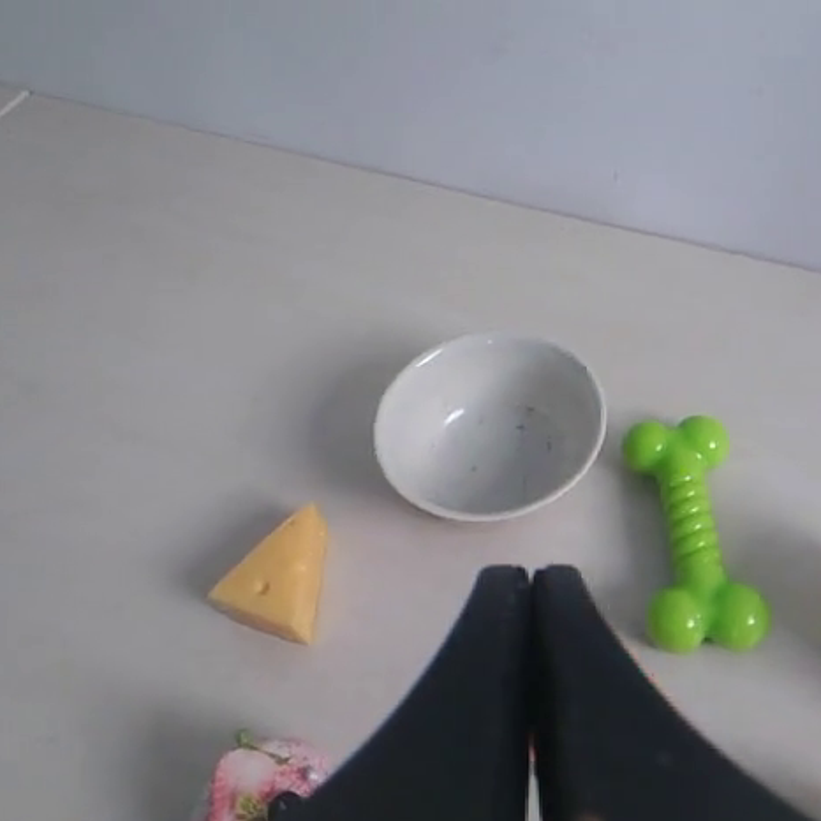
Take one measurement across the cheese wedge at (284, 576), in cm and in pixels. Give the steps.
Real size ≈ 4.6 cm
Opposite edges: (256, 546), (316, 610)
Size in pixels = √((316 - 256)² + (610 - 546)²) = 88 px
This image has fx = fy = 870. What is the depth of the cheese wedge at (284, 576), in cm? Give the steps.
Depth = focal length × real size / size in pixels = 870 × 4.6 / 88 = 45.5 cm
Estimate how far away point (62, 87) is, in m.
0.810
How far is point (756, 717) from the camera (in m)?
0.415
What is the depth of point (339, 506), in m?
0.507
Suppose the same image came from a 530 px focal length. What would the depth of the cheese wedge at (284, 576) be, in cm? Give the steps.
Depth = focal length × real size / size in pixels = 530 × 4.6 / 88 = 27.7 cm
